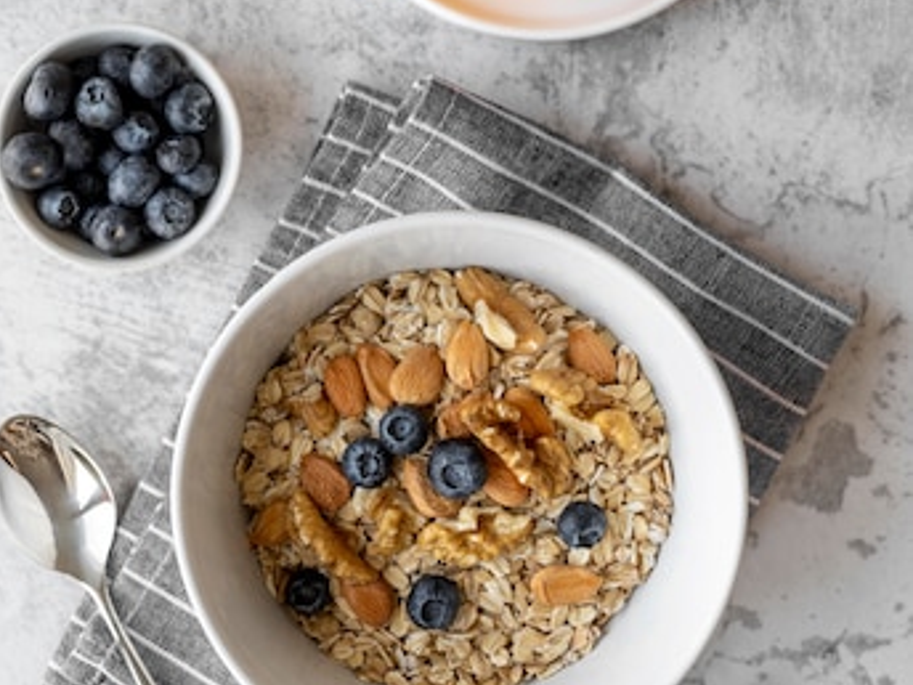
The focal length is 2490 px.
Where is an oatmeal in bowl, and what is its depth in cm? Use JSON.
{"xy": [457, 500], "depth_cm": 65.7}
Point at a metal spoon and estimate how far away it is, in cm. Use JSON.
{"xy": [78, 550], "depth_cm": 70.5}
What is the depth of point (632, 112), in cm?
71.4
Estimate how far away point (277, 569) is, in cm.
67.1
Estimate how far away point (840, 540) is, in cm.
71.1
